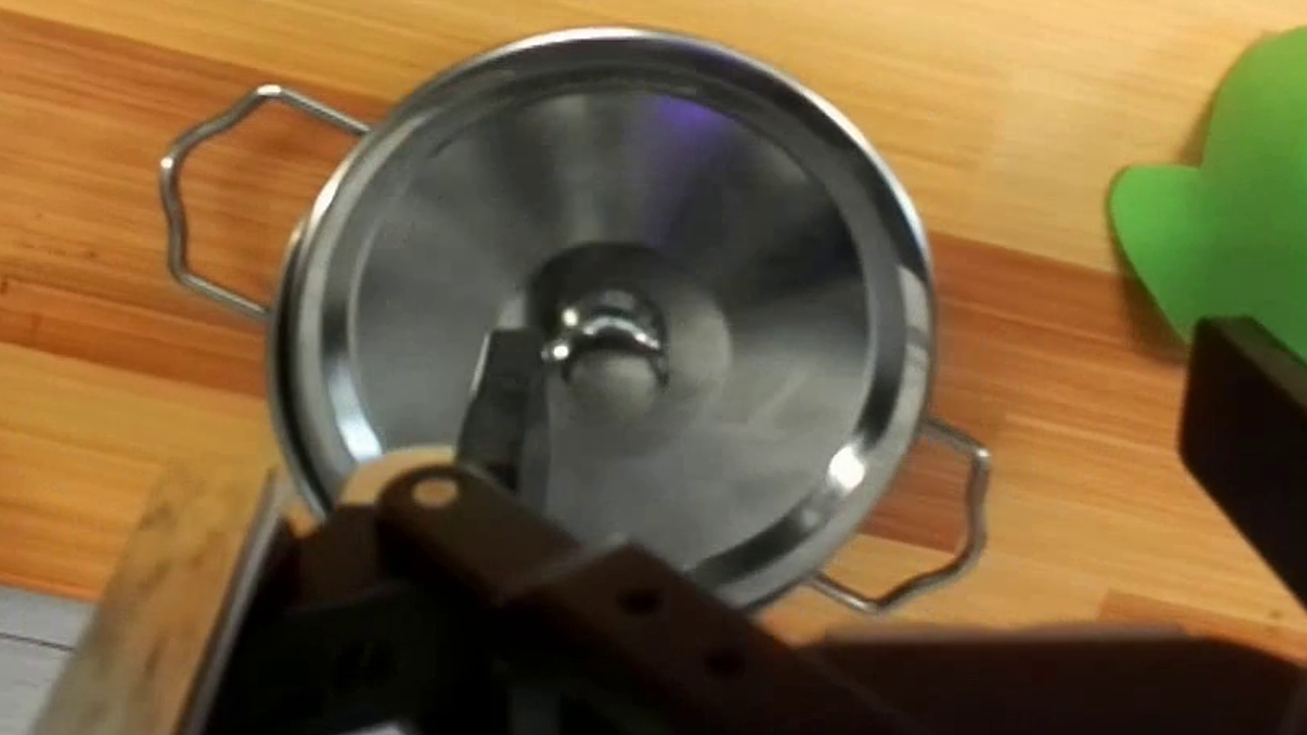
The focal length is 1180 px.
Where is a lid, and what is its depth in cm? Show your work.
Pixel: (609, 192)
Endpoints: (300, 229), (928, 368)
Size in pixels = sqrt((928 - 300)**2 + (368 - 229)**2) = 643 px
Actual size ~ 10.0 cm
Distance from the camera = focal length * actual size / size in pixels = 1180 * 10.0 / 643 = 18.4 cm
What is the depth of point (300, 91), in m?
0.202
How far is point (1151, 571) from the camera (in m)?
0.229
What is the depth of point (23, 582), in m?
0.228
